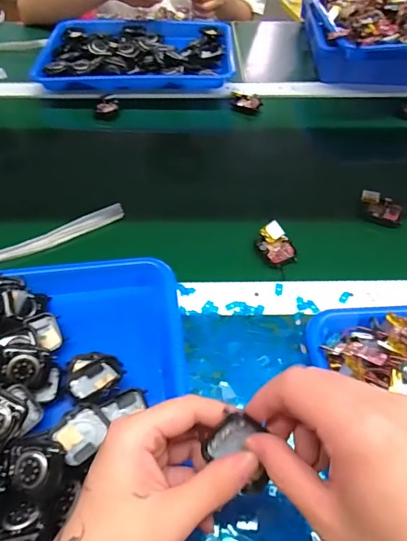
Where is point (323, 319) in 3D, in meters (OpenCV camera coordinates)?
(0.109, 0.045, 0.382)

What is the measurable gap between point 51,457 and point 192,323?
16.8cm

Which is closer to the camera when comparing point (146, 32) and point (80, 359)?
point (80, 359)

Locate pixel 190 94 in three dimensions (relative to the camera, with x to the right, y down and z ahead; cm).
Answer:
(-2.2, -29.1, 68.5)

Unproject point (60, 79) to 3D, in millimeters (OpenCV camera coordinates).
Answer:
(-230, -307, 662)

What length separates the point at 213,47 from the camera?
0.733 m

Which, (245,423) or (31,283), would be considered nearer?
(245,423)

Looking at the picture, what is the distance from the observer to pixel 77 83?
66.1 centimetres

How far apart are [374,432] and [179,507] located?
0.358 feet

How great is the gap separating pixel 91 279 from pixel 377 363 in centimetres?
27.8

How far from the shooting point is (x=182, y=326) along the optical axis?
40.5 centimetres

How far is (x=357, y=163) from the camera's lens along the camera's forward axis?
678 millimetres

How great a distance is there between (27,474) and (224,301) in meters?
0.225

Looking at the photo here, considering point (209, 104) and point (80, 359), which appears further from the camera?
point (209, 104)

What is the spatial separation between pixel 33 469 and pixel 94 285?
183 millimetres

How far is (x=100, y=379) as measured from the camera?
35.7 cm

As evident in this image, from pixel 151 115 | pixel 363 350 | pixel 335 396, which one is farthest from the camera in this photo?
pixel 151 115

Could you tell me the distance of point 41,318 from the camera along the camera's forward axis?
0.384m

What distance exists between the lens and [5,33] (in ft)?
2.764

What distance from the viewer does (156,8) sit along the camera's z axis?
0.835 m

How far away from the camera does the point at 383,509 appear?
175 mm

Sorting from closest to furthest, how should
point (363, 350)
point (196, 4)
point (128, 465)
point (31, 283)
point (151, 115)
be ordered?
point (128, 465)
point (363, 350)
point (31, 283)
point (151, 115)
point (196, 4)

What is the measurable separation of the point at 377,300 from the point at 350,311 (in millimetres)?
58
